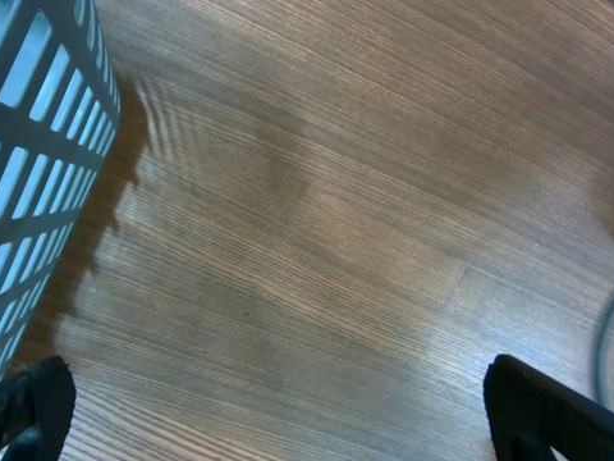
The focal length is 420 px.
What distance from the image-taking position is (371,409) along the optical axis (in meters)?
0.365

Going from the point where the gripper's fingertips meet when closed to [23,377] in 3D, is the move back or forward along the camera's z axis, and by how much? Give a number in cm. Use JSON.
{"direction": "back", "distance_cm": 1.7}

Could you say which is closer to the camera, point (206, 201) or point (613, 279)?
point (206, 201)

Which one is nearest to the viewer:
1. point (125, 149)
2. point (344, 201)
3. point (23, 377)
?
point (23, 377)

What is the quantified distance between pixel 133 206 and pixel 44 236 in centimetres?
11.4

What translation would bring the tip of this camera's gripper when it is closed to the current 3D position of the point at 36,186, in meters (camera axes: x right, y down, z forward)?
(-0.102, -0.052, 0.064)

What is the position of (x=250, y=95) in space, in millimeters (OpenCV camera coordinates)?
(-46, -109, 332)

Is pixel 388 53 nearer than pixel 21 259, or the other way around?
pixel 21 259

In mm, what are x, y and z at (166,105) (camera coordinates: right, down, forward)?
(-110, -98, 318)

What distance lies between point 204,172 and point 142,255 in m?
0.081

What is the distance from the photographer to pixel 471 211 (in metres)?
0.379

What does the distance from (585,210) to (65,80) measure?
1.431 feet

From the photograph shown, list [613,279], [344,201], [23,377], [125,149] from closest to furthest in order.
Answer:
[23,377]
[125,149]
[344,201]
[613,279]

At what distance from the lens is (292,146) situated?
1.118 ft

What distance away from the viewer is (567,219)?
40.0 centimetres

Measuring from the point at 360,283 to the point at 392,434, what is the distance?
13.9cm

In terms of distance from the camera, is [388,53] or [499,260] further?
[499,260]

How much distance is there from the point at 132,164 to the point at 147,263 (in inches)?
3.05

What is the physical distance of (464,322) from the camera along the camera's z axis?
38.1 cm

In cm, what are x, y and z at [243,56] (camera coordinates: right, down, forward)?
(-5.1, -13.9, 33.0)

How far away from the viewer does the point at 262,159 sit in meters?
0.336

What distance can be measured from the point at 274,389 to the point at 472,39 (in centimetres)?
34.8

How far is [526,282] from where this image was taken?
1.291 feet

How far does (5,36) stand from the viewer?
9.2 cm

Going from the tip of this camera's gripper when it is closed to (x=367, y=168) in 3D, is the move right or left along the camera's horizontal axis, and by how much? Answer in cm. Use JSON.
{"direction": "right", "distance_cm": 5.8}

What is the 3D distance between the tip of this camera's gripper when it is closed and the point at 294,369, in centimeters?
26.7

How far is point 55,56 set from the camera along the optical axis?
12.7 cm
